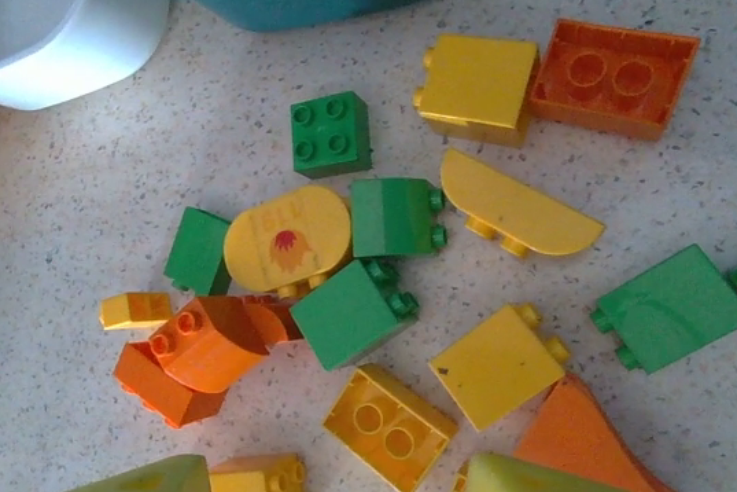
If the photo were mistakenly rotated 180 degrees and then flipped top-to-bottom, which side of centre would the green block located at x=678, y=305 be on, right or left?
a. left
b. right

a.

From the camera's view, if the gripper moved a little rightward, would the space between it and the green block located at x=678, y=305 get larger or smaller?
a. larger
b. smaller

b.

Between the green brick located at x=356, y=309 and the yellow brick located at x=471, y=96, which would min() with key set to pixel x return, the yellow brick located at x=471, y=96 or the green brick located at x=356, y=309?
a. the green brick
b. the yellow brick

a.

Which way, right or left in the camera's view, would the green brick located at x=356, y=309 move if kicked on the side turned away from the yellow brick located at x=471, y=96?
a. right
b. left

a.

